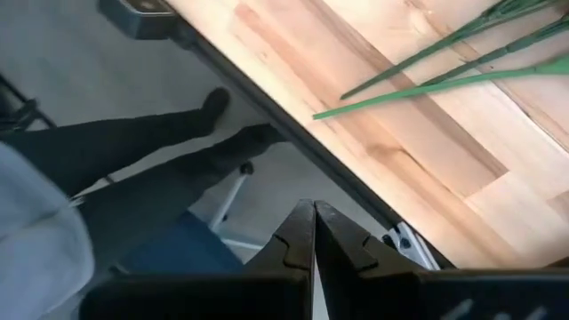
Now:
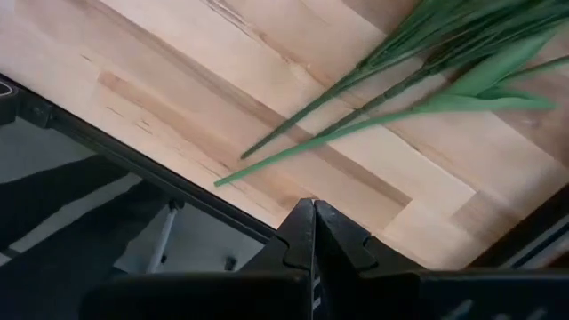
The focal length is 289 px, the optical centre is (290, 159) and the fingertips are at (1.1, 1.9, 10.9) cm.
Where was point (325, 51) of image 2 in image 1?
out of view
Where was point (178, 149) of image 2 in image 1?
[285, 82]
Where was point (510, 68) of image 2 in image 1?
out of view
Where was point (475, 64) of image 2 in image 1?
out of view
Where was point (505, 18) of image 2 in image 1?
out of view
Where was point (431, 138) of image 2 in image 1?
[548, 104]
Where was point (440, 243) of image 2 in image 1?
[529, 226]
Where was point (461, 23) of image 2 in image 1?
out of view
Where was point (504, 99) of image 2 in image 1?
out of view
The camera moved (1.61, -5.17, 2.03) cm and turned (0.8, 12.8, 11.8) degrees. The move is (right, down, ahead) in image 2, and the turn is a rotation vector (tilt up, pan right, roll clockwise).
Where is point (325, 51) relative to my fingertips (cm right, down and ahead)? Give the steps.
Same point in image 1: out of view, so can't triangulate
Depth by eye ≈ 19.9 cm
Right of the camera = (x - centre x) · depth / focal length = (325 - 290) · 19.9 / 289 = 2.4 cm
Down from the camera = (y - centre y) · depth / focal length = (51 - 159) · 19.9 / 289 = -7.4 cm
Offset = (right, down, depth) - fingertips = (2.4, -7.4, 19.9) - (1.1, 1.9, 10.9) = (1.3, -9.3, 9.0) cm
Between the fingers? no
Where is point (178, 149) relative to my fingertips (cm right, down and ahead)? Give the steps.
Same point in image 1: (285, 82)
Lens distortion: small
Without the rotation = (285, 82) rotated by (-0.8, -12.8, -11.8) degrees = (204, 93)
Parallax in y = 93 - 149 = -56 px
Pixels from centre = 93 - 159 = -66 px
Depth = (focal length · move down - pixels from centre · move ahead) / parallax = (289 · (-5.17) - (-66) · 2.03) / (-56) = (-1494.13 - (-133.98)) / (-56) = -1360.15 / (-56) = 24.3 cm
Right of the camera = (x - centre x) · depth / focal length = (178 - 290) · 24.3 / 289 = -9.4 cm
Down from the camera = (y - centre y) · depth / focal length = (149 - 159) · 24.3 / 289 = -0.8 cm
Offset = (right, down, depth) - fingertips = (-9.4, -0.8, 24.3) - (1.1, 1.9, 10.9) = (-10.5, -2.7, 13.4) cm
Between the fingers? no
